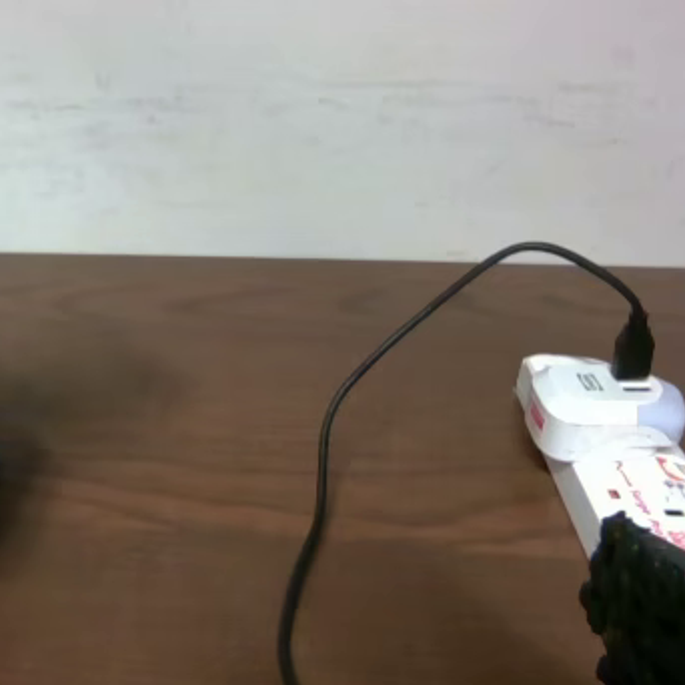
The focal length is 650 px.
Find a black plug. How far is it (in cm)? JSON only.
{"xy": [635, 343], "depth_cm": 32.5}
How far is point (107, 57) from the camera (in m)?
0.55
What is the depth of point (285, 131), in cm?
56.7
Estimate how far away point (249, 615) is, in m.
0.28
